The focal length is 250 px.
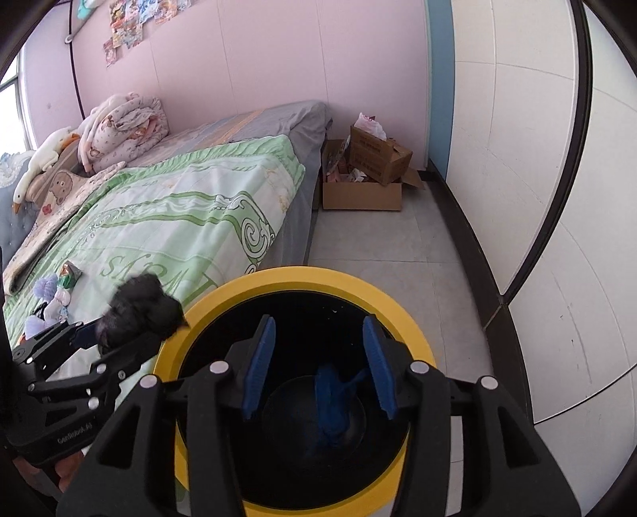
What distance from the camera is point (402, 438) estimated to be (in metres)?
0.16

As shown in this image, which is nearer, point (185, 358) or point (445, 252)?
point (185, 358)

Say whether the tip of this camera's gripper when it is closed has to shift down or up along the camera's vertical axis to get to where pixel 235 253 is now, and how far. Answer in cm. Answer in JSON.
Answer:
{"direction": "up", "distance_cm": 4.4}

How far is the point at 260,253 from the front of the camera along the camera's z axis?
43.2 centimetres

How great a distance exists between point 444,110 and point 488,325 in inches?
39.57

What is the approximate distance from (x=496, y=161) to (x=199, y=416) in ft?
2.81

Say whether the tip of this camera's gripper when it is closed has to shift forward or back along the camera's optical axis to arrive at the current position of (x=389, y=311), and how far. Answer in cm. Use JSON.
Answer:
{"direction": "forward", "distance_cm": 10.1}

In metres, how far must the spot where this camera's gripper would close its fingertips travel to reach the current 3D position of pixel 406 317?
0.12

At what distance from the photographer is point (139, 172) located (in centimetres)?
78.2

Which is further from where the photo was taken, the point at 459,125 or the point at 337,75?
the point at 337,75

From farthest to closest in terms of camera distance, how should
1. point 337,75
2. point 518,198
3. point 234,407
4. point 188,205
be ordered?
point 337,75
point 518,198
point 188,205
point 234,407

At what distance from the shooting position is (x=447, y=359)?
0.66 m

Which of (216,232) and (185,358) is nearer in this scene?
(185,358)

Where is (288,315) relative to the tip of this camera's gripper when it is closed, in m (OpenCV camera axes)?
(-0.040, 0.034, 0.161)

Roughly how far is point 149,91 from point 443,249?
2.24 m

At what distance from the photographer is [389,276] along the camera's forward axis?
953 millimetres

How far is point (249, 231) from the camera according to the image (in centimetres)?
40.5

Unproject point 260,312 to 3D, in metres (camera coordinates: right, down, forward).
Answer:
(-0.072, 0.065, 0.282)

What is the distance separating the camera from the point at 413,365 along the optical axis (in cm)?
7.5

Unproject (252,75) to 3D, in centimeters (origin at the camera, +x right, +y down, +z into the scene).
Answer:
(-41.9, -112.4, 115.0)

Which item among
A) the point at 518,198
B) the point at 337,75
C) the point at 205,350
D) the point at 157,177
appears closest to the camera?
the point at 205,350

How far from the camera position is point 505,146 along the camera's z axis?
50.3 centimetres

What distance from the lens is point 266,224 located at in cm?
46.1

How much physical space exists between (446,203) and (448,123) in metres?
0.41

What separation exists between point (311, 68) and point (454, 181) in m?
1.01

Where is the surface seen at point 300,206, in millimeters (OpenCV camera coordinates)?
(-59, -149, 704)

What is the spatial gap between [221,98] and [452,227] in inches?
62.24
